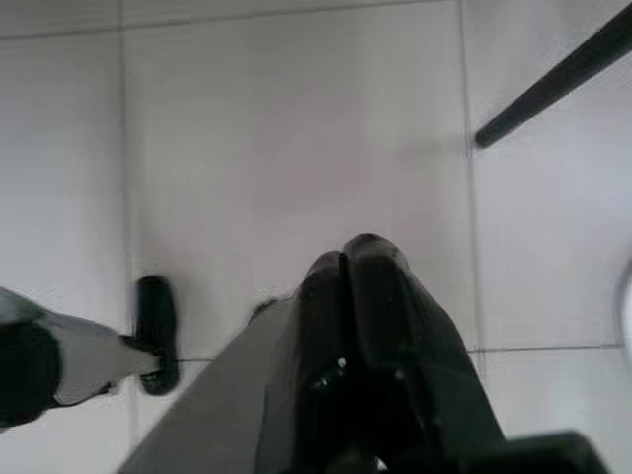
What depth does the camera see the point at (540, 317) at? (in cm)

about 60.7 centimeters

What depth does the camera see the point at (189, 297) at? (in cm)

about 63.3 centimeters

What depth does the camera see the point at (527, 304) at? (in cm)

about 61.0 centimeters

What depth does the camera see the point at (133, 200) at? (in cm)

about 63.6 centimeters

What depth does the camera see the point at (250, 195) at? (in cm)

about 63.8 centimeters

